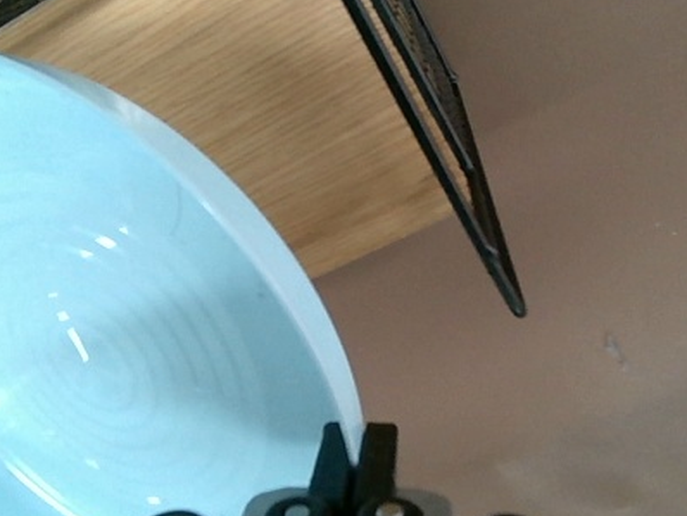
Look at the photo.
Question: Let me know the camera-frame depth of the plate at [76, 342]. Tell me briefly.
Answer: That's 195 millimeters.

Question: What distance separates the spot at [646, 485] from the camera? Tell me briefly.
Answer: The depth is 611 millimeters.

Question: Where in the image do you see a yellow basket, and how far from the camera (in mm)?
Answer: I don't see a yellow basket.

